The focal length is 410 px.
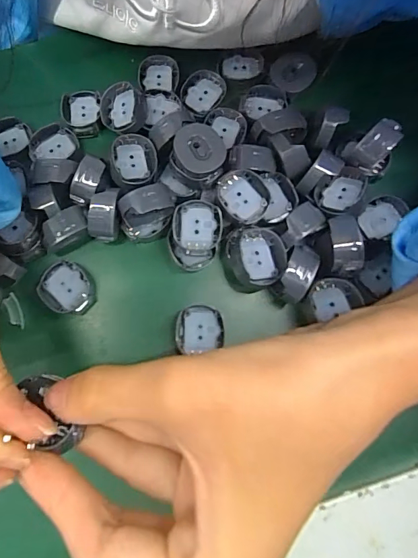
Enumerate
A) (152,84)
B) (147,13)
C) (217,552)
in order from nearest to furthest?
(217,552)
(147,13)
(152,84)

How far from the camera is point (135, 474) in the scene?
6.33 inches

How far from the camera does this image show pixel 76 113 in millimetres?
225

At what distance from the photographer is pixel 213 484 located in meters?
0.131

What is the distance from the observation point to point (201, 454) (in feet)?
0.429

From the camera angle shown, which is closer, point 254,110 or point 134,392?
point 134,392

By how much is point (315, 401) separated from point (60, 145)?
18.7cm

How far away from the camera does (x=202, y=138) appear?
202mm

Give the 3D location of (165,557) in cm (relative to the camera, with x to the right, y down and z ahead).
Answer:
(-1.5, 7.6, 13.3)

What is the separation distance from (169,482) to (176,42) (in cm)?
20.5

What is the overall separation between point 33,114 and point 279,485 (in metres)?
0.227

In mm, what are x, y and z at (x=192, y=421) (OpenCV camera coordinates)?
(-7, 37, 125)

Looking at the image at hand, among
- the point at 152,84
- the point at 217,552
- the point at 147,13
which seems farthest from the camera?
the point at 152,84

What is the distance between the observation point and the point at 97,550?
135 millimetres

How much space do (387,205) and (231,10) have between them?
0.134 meters

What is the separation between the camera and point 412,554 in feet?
0.739

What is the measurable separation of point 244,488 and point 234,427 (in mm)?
17

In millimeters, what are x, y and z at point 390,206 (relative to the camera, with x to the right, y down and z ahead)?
(96, -45, 236)

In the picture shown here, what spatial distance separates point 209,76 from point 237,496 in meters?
0.210

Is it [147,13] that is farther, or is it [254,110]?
[254,110]

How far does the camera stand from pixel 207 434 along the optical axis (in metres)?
0.127

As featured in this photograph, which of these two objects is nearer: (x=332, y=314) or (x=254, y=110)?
(x=332, y=314)

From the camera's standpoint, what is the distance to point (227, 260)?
0.220m
